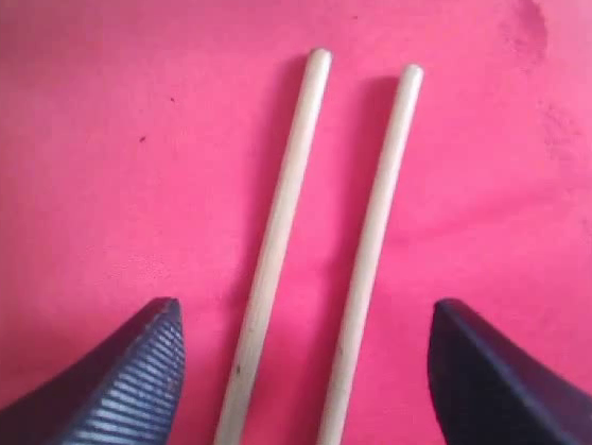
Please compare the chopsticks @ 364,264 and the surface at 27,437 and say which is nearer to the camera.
the surface at 27,437
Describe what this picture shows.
Two pale, slender wooden sticks lie side by side on a bright pink surface, running off the bottom of the picture. Two dark gripper fingers come in from the lower left and lower right corners, and the one on the left shows ridges.
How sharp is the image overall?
Somewhat soft and slightly blurry
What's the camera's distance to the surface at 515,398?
approx. 80 mm
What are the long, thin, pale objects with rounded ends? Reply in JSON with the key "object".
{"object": "wooden sticks, possibly chopsticks"}
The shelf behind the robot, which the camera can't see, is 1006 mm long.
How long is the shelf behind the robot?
1006 mm
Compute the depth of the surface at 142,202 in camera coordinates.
approx. 147 mm
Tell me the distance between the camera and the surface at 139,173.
approx. 147 mm
